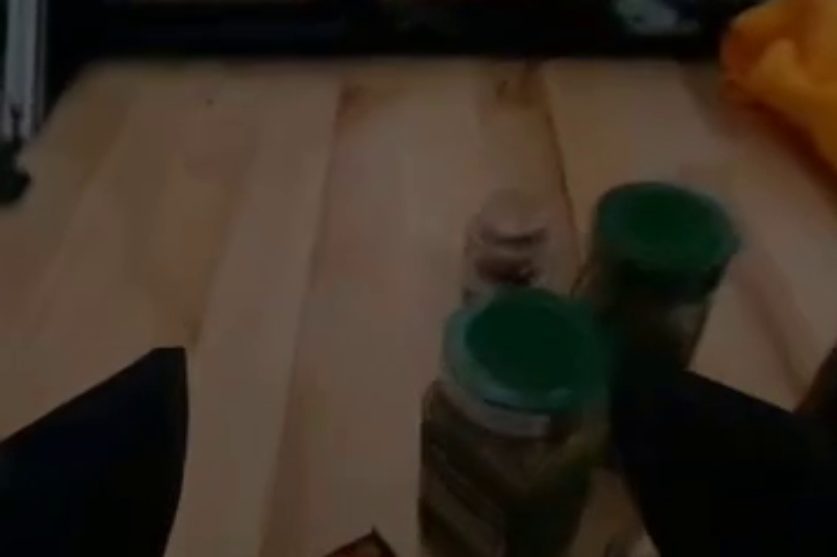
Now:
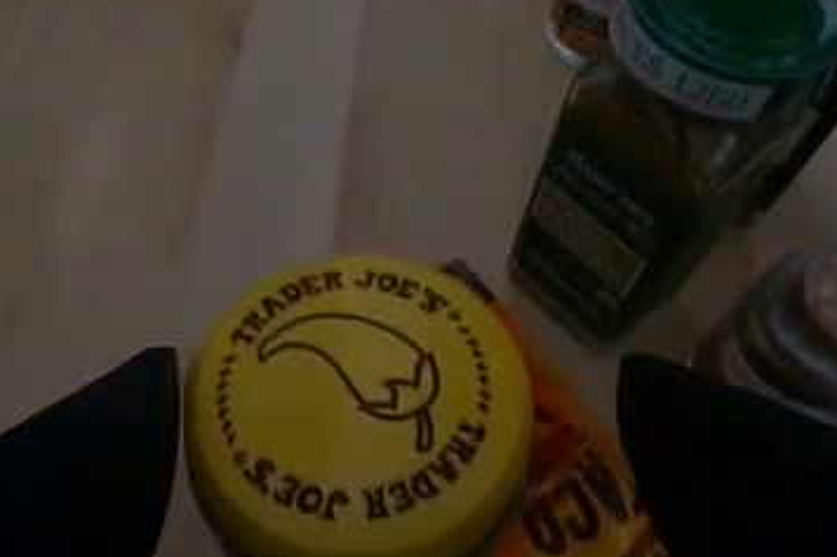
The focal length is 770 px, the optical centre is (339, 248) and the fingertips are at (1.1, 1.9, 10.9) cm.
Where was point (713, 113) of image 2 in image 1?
[512, 433]
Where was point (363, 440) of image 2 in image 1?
out of view
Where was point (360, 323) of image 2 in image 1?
out of view
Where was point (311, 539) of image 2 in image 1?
out of view
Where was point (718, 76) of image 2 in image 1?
[507, 408]
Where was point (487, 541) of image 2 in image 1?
out of view
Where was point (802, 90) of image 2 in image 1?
[582, 409]
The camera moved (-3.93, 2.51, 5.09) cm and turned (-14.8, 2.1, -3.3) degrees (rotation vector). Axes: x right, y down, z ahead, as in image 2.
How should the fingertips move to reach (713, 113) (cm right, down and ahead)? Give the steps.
Same point in image 1: (512, 433)
Lens distortion: small
Corrected for the turn = (512, 433) rotated by (14.8, -2.1, 3.3) degrees = (473, 239)
Parallax in x = 473 - 713 = -240 px
Pixels from centre = 473 - 339 = 134 px
Depth = (focal length * move right - pixels from centre * move ahead) / parallax = (770 * (-3.93) - 134 * 5.09) / (-240) = (-3026.1 - 682.06) / (-240) = -3708.16 / (-240) = 15.5 cm
Right of the camera = (x - centre x) * depth / focal length = (713 - 339) * 15.5 / 770 = 7.5 cm
Down from the camera = (y - centre y) * depth / focal length = (113 - 248) * 15.5 / 770 = -2.7 cm
Offset = (right, down, depth) - fingertips = (7.5, -2.7, 15.5) - (1.1, 1.9, 10.9) = (6.4, -4.6, 4.6) cm
If I closed now, would that point be between the fingertips? no
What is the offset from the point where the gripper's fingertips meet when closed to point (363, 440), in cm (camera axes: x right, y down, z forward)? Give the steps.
Same point in image 1: out of view, so can't triangulate
Depth by eye: about 9.9 cm
Right of the camera = (x - centre x) * depth / focal length = (363 - 339) * 9.9 / 770 = 0.3 cm
Down from the camera = (y - centre y) * depth / focal length = (440 - 248) * 9.9 / 770 = 2.5 cm
Offset = (right, down, depth) - fingertips = (0.3, 2.5, 9.9) - (1.1, 1.9, 10.9) = (-0.8, 0.6, -1.0) cm
If I closed now, would that point be between the fingertips? yes
